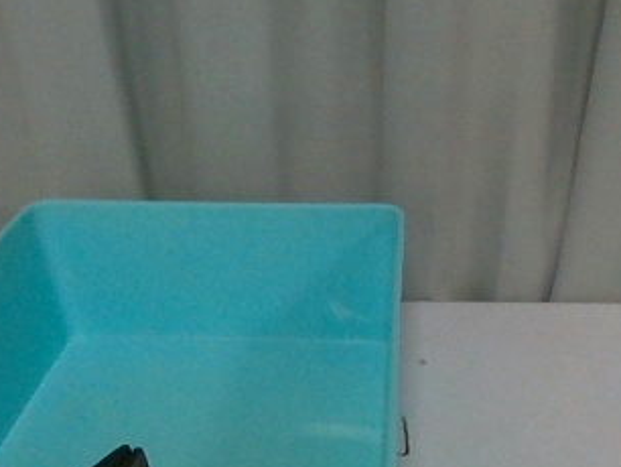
[request] Tell me the distance from the viewpoint to the spot at 408,334.
[reply] 570 mm
[request] If I'm looking through this camera, how far away is the spot at 589,51?
[reply] 505 mm
[request] Estimate the camera's range to the spot at 90,204.
[reply] 523 mm
